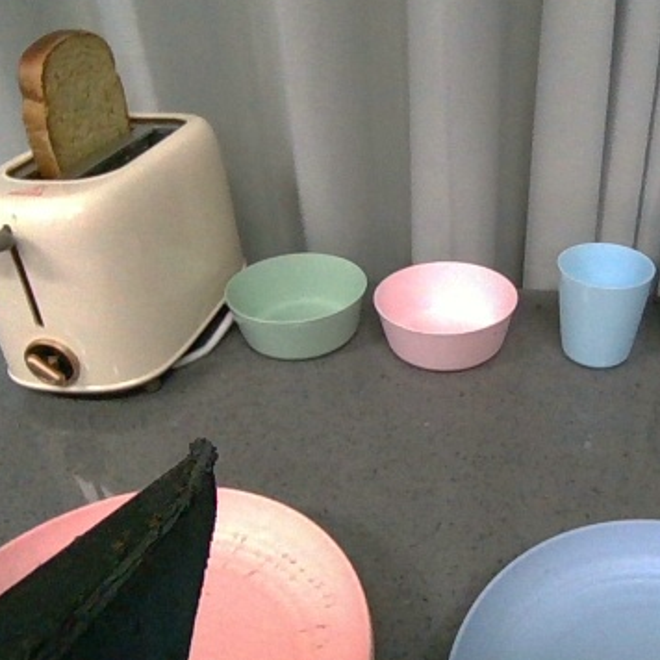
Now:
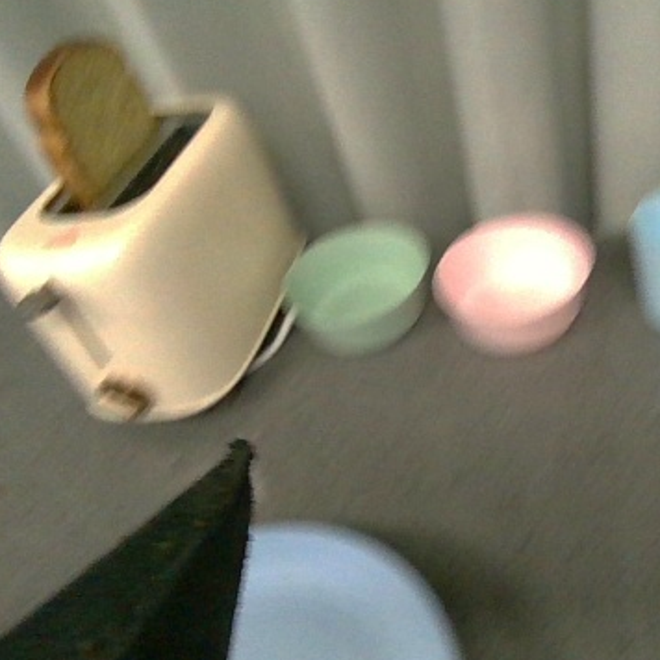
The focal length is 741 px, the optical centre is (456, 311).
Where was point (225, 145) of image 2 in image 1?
[193, 153]
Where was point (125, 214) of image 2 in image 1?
[91, 182]
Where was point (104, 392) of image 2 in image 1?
[33, 353]
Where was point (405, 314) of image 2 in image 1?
[340, 329]
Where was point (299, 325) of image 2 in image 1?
[235, 327]
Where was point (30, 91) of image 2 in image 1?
[25, 60]
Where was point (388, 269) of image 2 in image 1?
[328, 287]
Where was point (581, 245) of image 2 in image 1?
[509, 287]
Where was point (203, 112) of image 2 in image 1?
[177, 121]
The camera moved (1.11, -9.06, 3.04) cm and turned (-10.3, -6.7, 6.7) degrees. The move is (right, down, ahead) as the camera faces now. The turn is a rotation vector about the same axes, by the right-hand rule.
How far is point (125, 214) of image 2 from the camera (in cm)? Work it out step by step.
In image 1: (91, 182)
Lens distortion: small
With the camera's turn undone = (91, 182) rotated by (10.3, 6.7, -6.7) degrees = (161, 89)
Shift in y = 89 - 214 = -125 px
Pixels from centre = 89 - 311 = -222 px
Depth = (focal length · move down - pixels from centre · move ahead) / shift = (741 · (-9.06) - (-222) · 3.04) / (-125) = (-6713.46 - (-674.88)) / (-125) = -6038.58 / (-125) = 48.3 cm
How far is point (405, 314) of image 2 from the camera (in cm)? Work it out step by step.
In image 1: (340, 329)
Lens distortion: small
With the camera's turn undone = (340, 329) rotated by (10.3, 6.7, -6.7) degrees = (422, 204)
Shift in y = 204 - 314 = -110 px
Pixels from centre = 204 - 311 = -107 px
Depth = (focal length · move down - pixels from centre · move ahead) / shift = (741 · (-9.06) - (-107) · 3.04) / (-110) = (-6713.46 - (-325.28)) / (-110) = -6388.18 / (-110) = 58.1 cm
